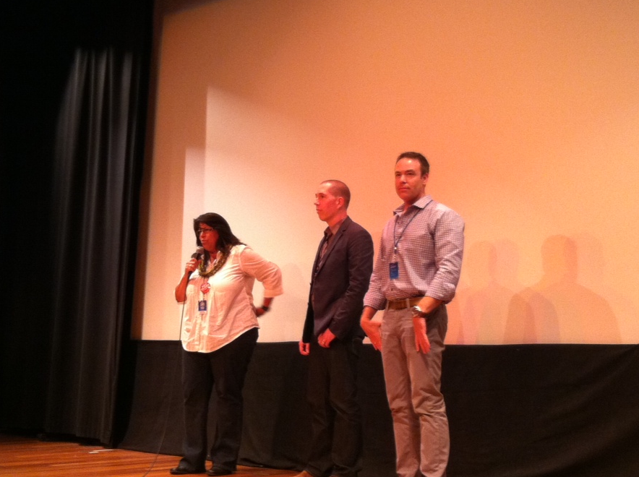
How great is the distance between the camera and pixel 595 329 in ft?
11.5

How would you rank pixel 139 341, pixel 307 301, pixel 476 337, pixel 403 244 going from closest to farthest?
pixel 403 244 < pixel 476 337 < pixel 307 301 < pixel 139 341

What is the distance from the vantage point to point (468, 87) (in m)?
4.06

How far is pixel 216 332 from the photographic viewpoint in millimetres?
4103

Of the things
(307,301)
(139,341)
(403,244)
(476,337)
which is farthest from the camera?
(139,341)

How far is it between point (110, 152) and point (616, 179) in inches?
146

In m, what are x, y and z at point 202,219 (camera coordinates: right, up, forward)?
(-0.64, 0.11, 4.24)

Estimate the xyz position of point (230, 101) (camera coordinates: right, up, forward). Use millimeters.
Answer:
(-612, 938, 5278)

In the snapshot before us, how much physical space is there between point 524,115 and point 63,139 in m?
3.96

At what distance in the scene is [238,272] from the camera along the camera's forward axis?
4.22 m

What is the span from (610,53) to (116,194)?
3553 millimetres

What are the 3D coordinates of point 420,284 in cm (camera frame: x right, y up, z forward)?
(40, -18, 307)

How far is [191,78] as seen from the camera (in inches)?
221

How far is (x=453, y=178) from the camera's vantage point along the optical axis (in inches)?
159

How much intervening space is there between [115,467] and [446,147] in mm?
2539

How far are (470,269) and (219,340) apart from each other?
4.45 ft

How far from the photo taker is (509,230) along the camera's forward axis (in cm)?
382

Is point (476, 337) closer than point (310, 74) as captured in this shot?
Yes

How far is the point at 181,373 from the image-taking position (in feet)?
16.8

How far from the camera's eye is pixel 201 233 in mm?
4266

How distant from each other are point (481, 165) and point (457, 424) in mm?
1298

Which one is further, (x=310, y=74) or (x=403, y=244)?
(x=310, y=74)
